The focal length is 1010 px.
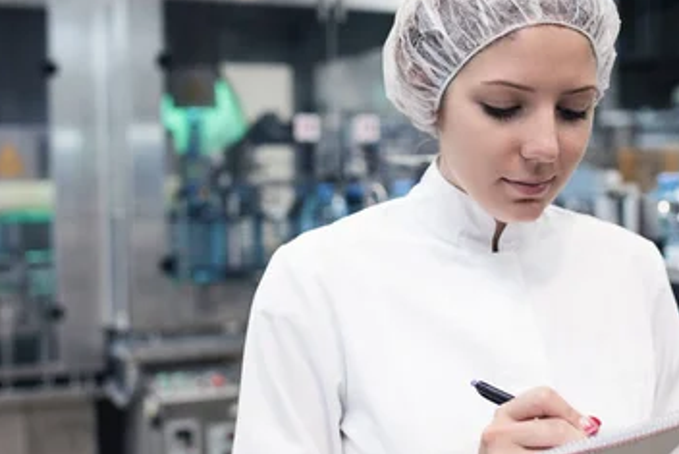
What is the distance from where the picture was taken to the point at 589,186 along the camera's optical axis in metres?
2.33

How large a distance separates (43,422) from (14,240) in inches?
21.8

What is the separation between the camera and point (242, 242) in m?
3.12

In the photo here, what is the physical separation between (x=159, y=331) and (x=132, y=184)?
45cm

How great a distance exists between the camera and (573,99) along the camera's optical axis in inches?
38.0

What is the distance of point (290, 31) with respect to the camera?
127 inches

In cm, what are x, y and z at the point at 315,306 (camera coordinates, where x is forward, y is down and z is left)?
(97, 8, 2)

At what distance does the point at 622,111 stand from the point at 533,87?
7.60 m

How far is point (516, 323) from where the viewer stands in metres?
1.02

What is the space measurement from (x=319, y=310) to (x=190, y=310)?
2.16 metres

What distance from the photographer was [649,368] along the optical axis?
105cm

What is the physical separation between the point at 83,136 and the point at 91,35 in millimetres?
311

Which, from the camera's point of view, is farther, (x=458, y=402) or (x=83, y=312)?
(x=83, y=312)

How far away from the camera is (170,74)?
9.95 feet

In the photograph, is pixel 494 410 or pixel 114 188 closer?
pixel 494 410

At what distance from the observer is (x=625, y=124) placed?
629 cm

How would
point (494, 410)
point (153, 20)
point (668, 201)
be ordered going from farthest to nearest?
point (153, 20)
point (668, 201)
point (494, 410)

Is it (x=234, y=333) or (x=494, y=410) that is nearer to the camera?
(x=494, y=410)

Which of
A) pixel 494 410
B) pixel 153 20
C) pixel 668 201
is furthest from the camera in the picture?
pixel 153 20

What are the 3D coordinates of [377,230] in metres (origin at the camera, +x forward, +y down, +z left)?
(1.05, 0.00, -0.04)

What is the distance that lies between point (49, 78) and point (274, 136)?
27.8 inches

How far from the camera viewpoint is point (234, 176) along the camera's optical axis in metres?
3.11

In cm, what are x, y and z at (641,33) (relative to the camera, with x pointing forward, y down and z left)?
(842, -161, -253)
